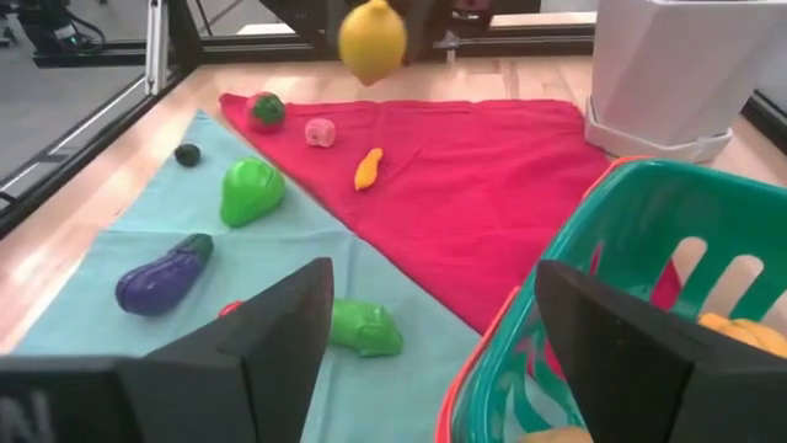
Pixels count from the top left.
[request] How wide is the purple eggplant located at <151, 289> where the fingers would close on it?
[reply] 1.3 inches
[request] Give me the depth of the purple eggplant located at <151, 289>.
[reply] 10.4 inches
